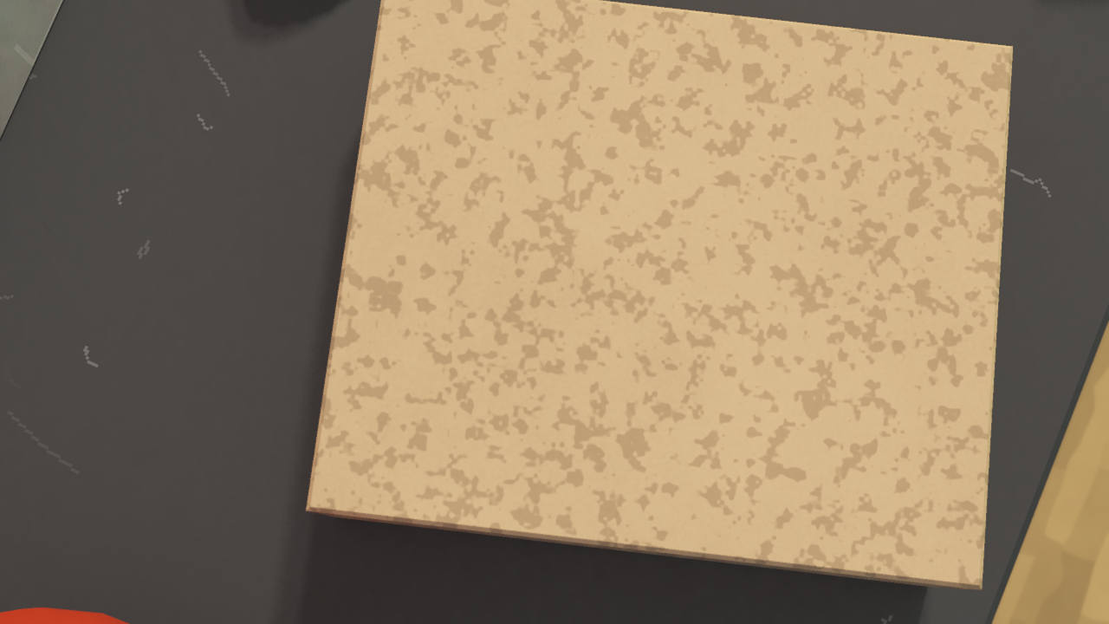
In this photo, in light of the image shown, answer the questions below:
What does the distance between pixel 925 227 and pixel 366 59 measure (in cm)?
12.6

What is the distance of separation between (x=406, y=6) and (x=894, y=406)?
12.0 centimetres

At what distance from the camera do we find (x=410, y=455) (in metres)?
0.25

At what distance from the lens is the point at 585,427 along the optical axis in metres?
0.25

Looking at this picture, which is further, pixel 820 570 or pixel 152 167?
pixel 152 167

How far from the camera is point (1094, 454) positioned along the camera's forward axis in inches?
47.22

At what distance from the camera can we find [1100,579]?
118.0cm

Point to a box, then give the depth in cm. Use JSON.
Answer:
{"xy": [672, 287], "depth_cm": 25.5}

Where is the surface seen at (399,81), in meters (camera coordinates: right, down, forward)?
(-0.030, -0.044, 0.262)

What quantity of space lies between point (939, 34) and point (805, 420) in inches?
4.11

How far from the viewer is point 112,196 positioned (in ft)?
0.96

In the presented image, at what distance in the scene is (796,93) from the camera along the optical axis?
262 millimetres

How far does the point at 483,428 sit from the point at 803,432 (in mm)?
59

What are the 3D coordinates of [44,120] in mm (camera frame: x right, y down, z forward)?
(-111, -42, 297)

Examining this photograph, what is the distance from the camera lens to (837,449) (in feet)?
0.82

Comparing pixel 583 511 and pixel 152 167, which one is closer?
pixel 583 511

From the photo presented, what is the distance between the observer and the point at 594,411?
25.0 centimetres

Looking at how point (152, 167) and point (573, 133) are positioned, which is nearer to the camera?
point (573, 133)
